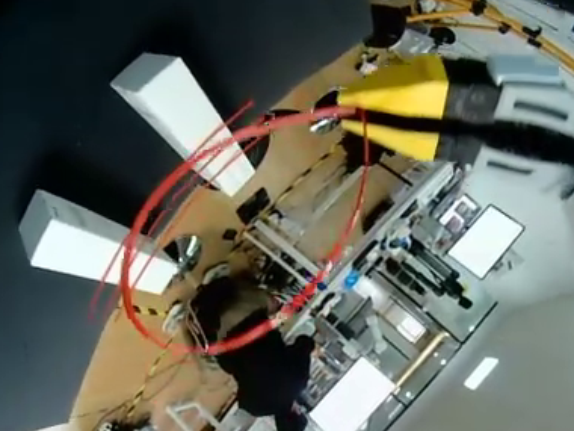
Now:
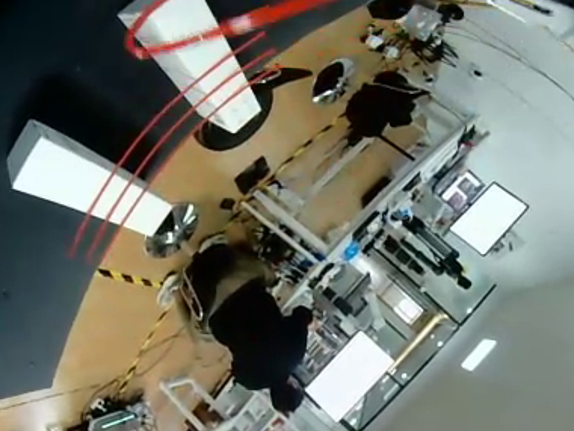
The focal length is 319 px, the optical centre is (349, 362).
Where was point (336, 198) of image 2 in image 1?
[336, 225]
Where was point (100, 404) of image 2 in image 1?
[108, 428]
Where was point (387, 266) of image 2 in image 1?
[389, 287]
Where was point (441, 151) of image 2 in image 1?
[438, 177]
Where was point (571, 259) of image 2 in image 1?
[570, 275]
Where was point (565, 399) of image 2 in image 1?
[565, 417]
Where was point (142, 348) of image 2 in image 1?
[149, 374]
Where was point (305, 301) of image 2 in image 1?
[308, 329]
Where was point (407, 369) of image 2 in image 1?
[410, 388]
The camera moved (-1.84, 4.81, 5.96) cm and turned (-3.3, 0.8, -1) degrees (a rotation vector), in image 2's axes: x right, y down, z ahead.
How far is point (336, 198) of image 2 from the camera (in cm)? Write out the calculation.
Match in image 1: (336, 225)
Lens distortion: too large to triangulate
Depth ≈ 304.8 cm
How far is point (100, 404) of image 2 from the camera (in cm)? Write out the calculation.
Match in image 1: (108, 428)
Lens distortion: too large to triangulate
Depth ≈ 192.5 cm
